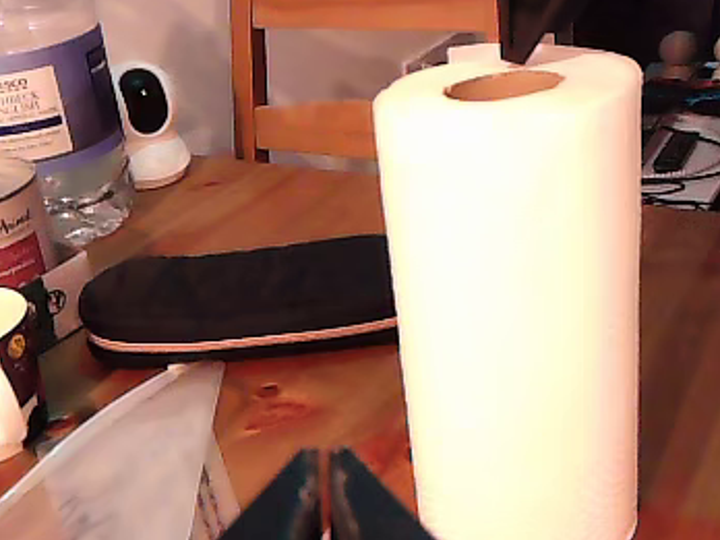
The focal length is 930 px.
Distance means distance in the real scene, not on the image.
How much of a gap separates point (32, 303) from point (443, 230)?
1.242ft

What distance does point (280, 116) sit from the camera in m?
1.02

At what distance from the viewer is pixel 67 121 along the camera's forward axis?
0.74 m

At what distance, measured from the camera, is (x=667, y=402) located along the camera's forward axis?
0.53m

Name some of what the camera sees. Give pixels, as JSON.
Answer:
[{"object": "big clear plastic bottle", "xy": [11, 23]}]

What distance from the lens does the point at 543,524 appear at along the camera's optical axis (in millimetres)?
410

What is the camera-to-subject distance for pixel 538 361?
371 millimetres

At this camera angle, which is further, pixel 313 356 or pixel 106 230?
pixel 106 230

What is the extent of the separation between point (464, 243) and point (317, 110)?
2.182 feet

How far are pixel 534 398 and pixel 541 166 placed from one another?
0.10m

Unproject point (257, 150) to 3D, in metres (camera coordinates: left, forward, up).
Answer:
(0.116, 1.049, 0.135)

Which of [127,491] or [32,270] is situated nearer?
[127,491]

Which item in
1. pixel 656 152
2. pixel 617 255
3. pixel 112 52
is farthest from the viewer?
pixel 656 152

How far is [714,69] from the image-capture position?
1.95 m

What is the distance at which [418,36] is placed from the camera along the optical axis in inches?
61.45

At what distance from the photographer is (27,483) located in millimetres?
516

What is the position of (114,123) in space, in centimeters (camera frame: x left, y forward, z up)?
(21.3, 80.0, 12.8)

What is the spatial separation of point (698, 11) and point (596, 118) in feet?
8.45
